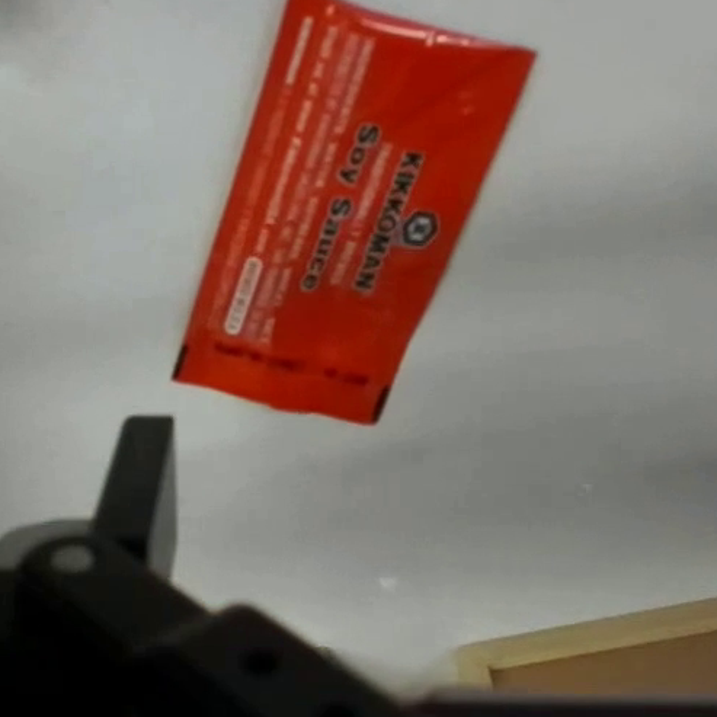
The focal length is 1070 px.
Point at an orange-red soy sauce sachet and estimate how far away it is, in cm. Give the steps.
Location: (354, 211)
Edges: (233, 178), (455, 246)
Apparent span = √((455 − 233)² + (246 − 178)²) = 232 px
Physical span ≈ 4.5 cm
Depth = focal length × physical span ÷ apparent span = 1070 × 4.5 ÷ 232 = 20.8 cm
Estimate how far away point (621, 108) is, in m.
0.194
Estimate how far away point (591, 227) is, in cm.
20.8
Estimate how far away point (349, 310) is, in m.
0.213
